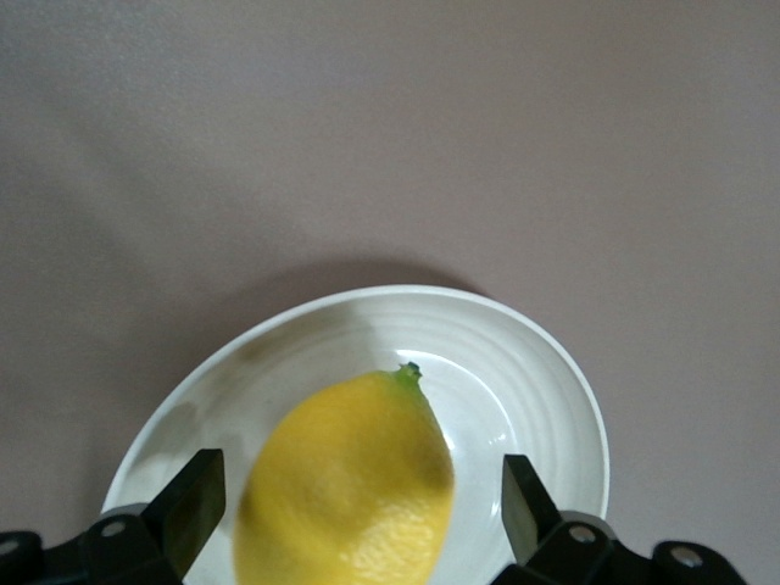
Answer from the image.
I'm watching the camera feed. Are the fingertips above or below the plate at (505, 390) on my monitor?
below

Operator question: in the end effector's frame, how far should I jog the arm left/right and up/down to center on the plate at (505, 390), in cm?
5.6 cm to the right, 2.1 cm up

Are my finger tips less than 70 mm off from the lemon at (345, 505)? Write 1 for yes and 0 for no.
1

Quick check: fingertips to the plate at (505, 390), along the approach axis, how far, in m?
0.033 m

